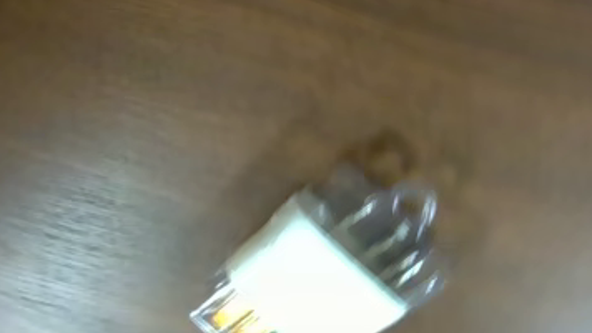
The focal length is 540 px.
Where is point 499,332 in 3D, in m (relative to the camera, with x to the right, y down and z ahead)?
(0.097, 0.079, 0.255)

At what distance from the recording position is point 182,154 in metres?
0.26

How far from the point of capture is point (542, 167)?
8.95 inches

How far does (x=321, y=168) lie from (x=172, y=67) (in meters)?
0.08

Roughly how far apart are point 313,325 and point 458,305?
2.77 inches

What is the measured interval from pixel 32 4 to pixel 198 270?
0.493 feet

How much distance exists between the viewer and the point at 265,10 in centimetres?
22.9

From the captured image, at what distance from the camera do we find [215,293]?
253mm

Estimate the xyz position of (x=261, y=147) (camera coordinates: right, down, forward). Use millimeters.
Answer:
(-16, -9, 249)

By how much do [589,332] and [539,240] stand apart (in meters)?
0.05

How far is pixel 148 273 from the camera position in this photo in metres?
0.28

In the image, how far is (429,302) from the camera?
25.7 centimetres

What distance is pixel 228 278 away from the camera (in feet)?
0.81

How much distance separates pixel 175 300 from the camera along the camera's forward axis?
28.7 centimetres

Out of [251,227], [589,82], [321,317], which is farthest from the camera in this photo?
[251,227]

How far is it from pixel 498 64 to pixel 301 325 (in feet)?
0.46

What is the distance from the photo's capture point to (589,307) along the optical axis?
9.54 inches

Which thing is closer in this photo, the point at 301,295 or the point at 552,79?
the point at 552,79

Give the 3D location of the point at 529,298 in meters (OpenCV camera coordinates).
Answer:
(0.107, 0.061, 0.247)

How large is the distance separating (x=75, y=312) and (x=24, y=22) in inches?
6.28

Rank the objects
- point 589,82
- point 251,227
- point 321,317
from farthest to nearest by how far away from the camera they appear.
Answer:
1. point 251,227
2. point 321,317
3. point 589,82

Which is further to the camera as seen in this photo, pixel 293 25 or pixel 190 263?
pixel 190 263

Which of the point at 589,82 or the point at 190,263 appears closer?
the point at 589,82
